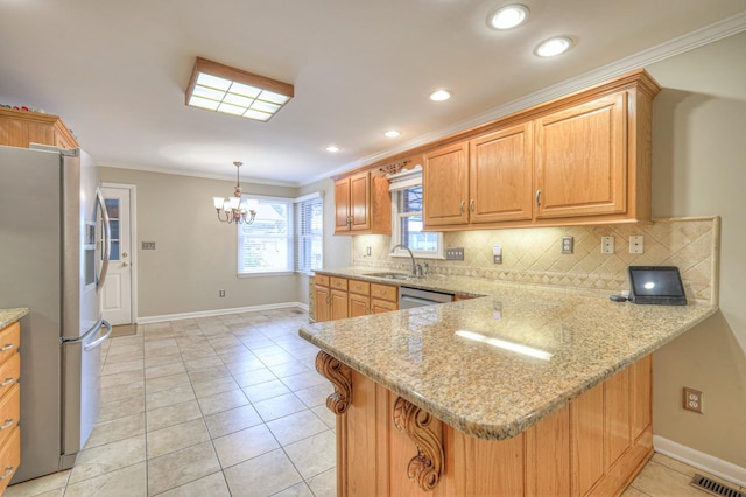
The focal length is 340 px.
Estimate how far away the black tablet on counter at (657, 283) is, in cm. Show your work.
Edges: (630, 285), (683, 286)
Actual span ≈ 30.6 cm
Span in the image = √((683 - 630)² + (286 - 285)²) = 53 px
Distance from the camera = focal length × actual span / span in the image = 340 × 30.6 / 53 = 196.3 cm
